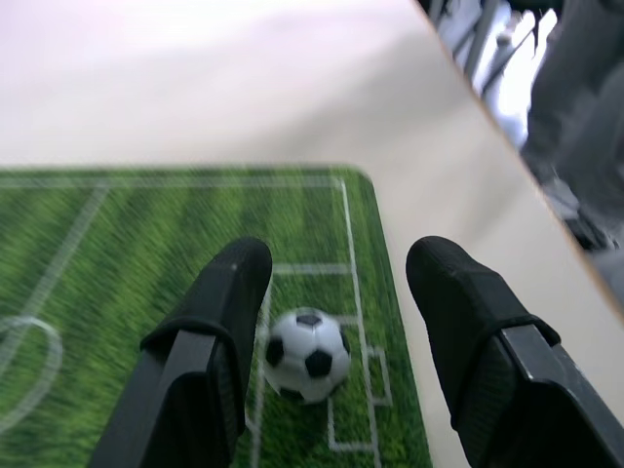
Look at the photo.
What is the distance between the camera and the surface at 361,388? Around 10.9cm.
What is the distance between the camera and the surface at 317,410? Around 10.6cm.
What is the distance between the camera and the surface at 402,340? Around 11.9cm.
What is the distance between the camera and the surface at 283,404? Around 10.7cm.
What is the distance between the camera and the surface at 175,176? Around 18.1cm.
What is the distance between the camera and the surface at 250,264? Around 9.6cm.
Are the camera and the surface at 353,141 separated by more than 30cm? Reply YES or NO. NO
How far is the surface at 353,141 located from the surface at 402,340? That's roughly 11.4cm.
